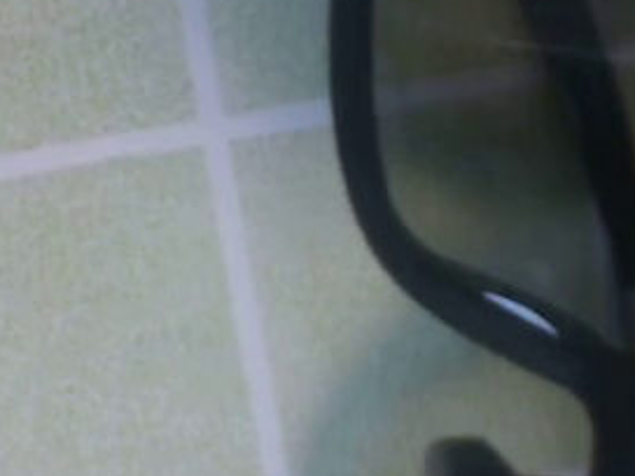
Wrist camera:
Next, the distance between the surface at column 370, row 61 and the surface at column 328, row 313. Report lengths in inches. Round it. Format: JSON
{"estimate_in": 1}
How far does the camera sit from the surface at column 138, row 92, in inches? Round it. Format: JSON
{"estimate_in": 6}
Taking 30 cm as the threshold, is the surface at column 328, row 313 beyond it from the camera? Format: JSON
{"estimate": false}
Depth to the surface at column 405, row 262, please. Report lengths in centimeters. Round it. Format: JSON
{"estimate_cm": 16}
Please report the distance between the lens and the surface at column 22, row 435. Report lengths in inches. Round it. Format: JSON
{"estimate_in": 6}
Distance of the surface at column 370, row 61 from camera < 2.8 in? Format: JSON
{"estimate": false}
